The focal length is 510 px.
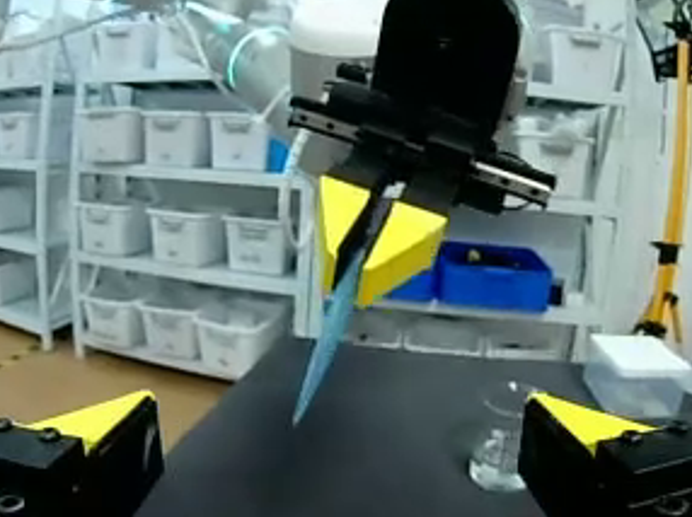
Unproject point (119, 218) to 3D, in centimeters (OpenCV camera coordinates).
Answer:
(-100.0, -16.6, 210.1)

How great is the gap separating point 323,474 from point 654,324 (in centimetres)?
162.7

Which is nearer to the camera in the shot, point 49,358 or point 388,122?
point 388,122

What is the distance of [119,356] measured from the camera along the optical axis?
2367 mm

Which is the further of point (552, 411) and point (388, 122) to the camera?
point (388, 122)

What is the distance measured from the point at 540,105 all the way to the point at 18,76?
2515 mm

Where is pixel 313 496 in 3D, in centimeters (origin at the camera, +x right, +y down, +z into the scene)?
(-2.7, 19.8, 39.1)

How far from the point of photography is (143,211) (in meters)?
2.216

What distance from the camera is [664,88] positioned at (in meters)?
1.909

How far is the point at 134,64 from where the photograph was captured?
2.016 meters

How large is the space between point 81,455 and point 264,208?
7.942 feet

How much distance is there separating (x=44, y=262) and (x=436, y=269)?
6.118 ft

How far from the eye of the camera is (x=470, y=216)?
2.335 metres

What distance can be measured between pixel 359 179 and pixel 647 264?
96.00 inches

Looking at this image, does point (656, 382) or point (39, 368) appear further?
point (39, 368)

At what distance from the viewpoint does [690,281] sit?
2.137 meters

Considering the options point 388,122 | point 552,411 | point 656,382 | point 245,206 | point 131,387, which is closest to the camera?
point 552,411

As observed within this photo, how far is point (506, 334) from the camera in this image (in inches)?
84.00

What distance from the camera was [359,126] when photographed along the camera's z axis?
0.781 feet

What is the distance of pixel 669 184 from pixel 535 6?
1.072 metres

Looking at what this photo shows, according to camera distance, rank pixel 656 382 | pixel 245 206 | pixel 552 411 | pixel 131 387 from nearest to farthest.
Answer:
pixel 552 411 → pixel 656 382 → pixel 131 387 → pixel 245 206

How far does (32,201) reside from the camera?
2.613 metres

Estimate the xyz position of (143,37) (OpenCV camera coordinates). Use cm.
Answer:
(-90.1, -97.0, 198.8)
